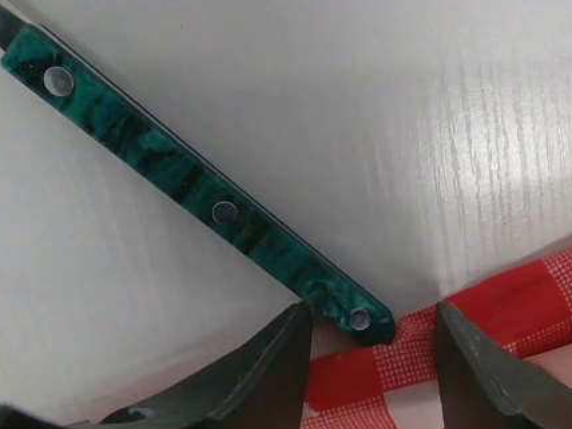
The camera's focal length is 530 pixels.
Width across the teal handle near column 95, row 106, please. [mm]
12 millimetres
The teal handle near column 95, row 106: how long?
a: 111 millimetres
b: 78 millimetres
a
